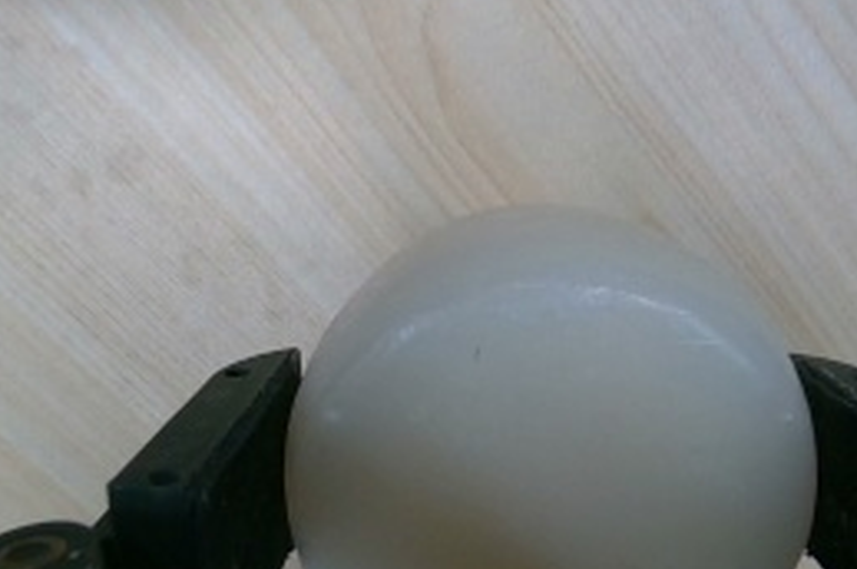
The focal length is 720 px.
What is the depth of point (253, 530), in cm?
7.8
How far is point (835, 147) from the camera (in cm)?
15.7
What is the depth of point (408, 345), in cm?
7.2
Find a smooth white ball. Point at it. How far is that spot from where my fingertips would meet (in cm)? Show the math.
Where the fingertips would meet: pixel (535, 408), depth ≈ 11.2 cm
Smooth white ball: pixel (550, 461), depth ≈ 7.4 cm
Forward = object depth − fingertip depth = 7.4 − 11.2 = -3.8 cm
Right of the fingertips ≈ -0.1 cm
Down from the fingertips ≈ 0.3 cm
Straight-line distance = √(forward² + right² + down²) = √((-3.8)² + (-0.1)² + 0.3²) = 3.8 cm
